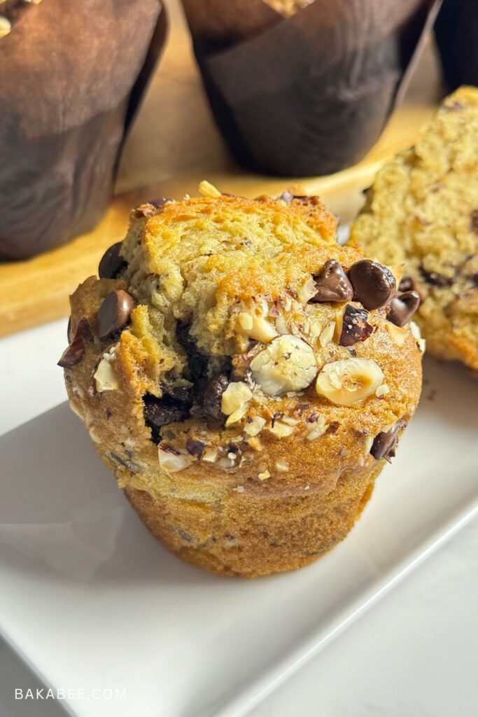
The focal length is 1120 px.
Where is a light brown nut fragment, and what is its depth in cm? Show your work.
Position in the image: (285, 365)
Opposite edges: (254, 379), (313, 352)
Apparent span = √((313 − 254)² + (379 − 352)²) = 65 px
True span ≈ 1.4 cm
Depth = focal length × true span ÷ apparent span = 1120 × 1.4 ÷ 65 = 24.1 cm
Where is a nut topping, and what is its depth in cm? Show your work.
Position in the image: (349, 380)
Opposite edges: (315, 387), (383, 374)
Apparent span = √((383 − 315)² + (387 − 374)²) = 69 px
True span ≈ 1.5 cm
Depth = focal length × true span ÷ apparent span = 1120 × 1.5 ÷ 69 = 24.3 cm
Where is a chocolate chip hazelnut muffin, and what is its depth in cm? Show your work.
Position in the image: (243, 377)
Opposite edges: (203, 185), (289, 566)
Apparent span = √((289 − 203)² + (566 − 185)²) = 391 px
True span ≈ 8.5 cm
Depth = focal length × true span ÷ apparent span = 1120 × 8.5 ÷ 391 = 24.3 cm
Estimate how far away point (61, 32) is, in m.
0.312
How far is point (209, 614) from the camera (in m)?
0.254
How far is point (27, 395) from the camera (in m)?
0.315
